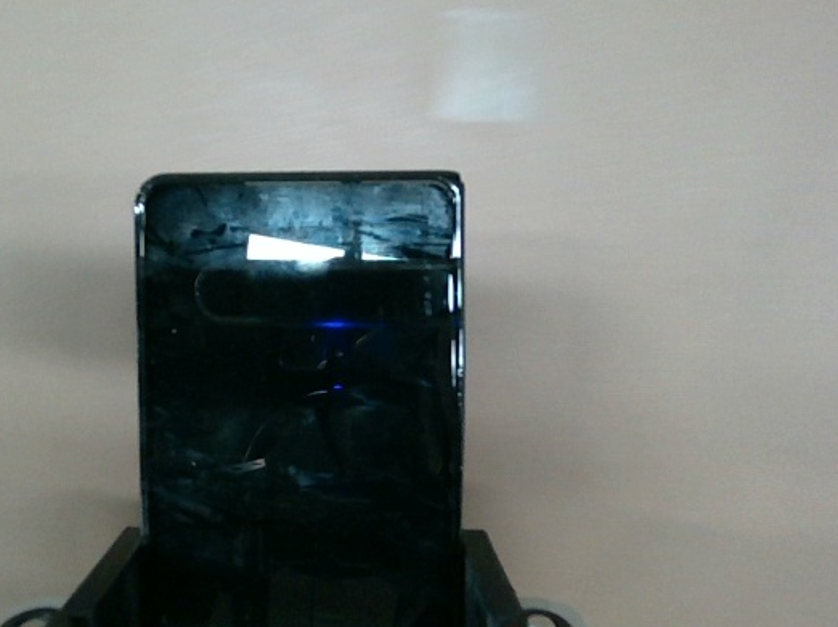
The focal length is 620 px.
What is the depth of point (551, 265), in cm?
18.4
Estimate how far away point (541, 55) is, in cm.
17.4
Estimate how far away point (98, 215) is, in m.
0.178
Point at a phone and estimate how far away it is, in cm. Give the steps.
Pixel: (301, 294)
Edges: (140, 436), (461, 431)
Size in the image = sqrt((461 - 140)^2 + (436 - 431)^2) = 321 px
Real size ≈ 6.9 cm
Depth = focal length * real size / size in the image = 620 * 6.9 / 321 = 13.3 cm
